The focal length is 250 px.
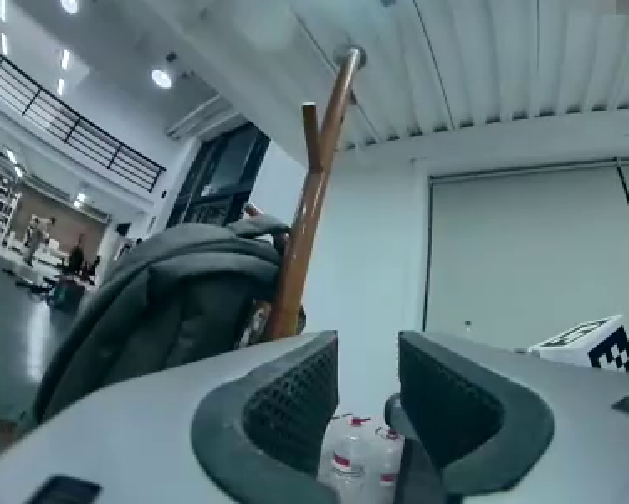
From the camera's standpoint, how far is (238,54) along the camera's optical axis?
1.621 metres

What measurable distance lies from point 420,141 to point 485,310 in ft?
5.267

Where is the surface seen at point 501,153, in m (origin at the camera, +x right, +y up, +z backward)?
(1.510, 0.781, -1.596)

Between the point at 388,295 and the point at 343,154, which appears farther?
the point at 343,154

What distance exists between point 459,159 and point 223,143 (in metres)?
5.547

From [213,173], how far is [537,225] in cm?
589.7

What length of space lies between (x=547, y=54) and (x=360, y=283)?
2.284m

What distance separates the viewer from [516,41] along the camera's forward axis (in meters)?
0.921

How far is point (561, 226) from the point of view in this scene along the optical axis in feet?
4.602

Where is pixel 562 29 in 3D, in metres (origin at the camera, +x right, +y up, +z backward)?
(1.457, 1.323, -0.685)

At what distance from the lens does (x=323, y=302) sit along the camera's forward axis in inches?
90.33

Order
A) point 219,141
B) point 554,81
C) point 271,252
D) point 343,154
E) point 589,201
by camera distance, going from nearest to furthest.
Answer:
point 271,252 → point 554,81 → point 589,201 → point 343,154 → point 219,141

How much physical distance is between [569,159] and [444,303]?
1.677 m

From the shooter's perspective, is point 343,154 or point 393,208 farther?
point 343,154

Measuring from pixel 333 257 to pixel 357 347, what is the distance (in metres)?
0.841

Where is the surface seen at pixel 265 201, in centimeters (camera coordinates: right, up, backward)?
(-65.2, 64.0, -327.4)

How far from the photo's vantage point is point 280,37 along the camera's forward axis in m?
1.429

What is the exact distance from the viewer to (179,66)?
14.631ft

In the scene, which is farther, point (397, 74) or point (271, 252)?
point (397, 74)

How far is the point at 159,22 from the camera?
122.0 centimetres

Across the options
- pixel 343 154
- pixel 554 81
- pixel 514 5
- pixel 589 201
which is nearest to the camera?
pixel 514 5

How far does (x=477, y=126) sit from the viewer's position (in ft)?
5.721

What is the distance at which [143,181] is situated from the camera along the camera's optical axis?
20.119 ft
